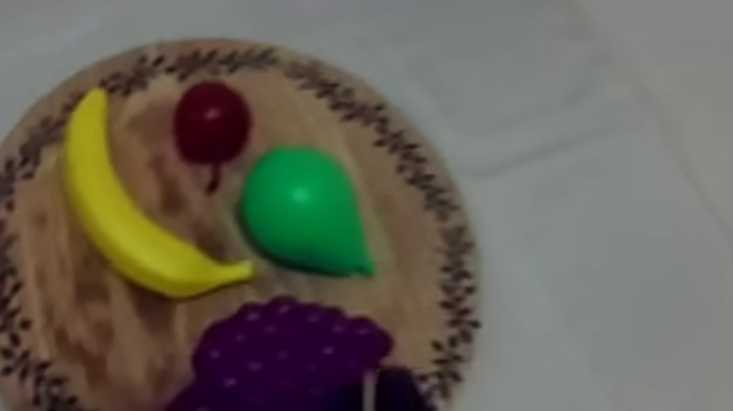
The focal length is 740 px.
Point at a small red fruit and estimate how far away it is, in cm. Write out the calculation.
Location: (211, 116)
Endpoints: (177, 109), (239, 153)
Span in the image = sqrt((239 - 177)**2 + (153 - 109)**2) = 76 px
Physical span ~ 4.5 cm
Depth = focal length * physical span / span in the image = 740 * 4.5 / 76 = 43.8 cm
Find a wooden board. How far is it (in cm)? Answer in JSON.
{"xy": [82, 338], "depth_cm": 36.9}
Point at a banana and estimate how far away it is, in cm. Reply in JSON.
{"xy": [148, 254], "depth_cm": 37.3}
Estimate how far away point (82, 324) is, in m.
0.37
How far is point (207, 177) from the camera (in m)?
0.43
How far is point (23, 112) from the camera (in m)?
0.41
